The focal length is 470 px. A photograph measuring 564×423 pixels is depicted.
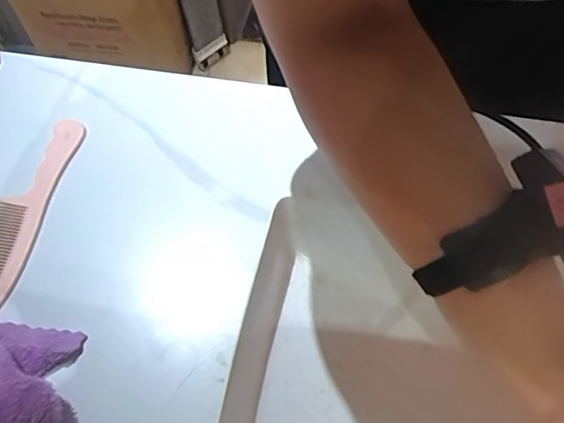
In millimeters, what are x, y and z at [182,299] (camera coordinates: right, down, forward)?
(-87, 76, 408)

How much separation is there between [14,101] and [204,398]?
36.4 centimetres

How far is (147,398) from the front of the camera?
14.01 inches

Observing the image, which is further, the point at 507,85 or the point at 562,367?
the point at 507,85

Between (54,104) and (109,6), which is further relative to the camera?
(109,6)

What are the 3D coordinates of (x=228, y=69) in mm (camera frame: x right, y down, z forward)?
(-183, -482, 1599)

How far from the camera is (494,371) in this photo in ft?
0.956

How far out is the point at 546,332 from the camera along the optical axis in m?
0.280

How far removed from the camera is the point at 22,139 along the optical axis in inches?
18.51

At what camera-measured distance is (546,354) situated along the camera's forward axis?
0.907ft

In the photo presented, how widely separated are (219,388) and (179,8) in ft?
4.178

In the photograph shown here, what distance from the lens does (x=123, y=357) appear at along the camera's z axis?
37.0cm

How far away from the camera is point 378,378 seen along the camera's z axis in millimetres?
473

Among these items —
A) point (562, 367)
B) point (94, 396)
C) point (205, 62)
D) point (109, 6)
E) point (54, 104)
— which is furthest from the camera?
point (205, 62)

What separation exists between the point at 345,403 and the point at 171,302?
0.194 meters

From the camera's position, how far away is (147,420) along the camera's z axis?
349 mm

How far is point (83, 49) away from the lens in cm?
136.4

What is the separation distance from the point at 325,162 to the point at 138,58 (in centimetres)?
112.0

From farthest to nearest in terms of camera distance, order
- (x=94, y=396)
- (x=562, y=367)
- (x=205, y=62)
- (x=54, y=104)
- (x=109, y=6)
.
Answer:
(x=205, y=62)
(x=109, y=6)
(x=54, y=104)
(x=94, y=396)
(x=562, y=367)

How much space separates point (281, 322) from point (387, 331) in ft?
0.383

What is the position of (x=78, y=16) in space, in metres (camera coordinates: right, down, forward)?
(-0.573, -0.547, 1.315)

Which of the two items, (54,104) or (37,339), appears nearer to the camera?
(37,339)

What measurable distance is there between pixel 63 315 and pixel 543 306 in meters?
0.352
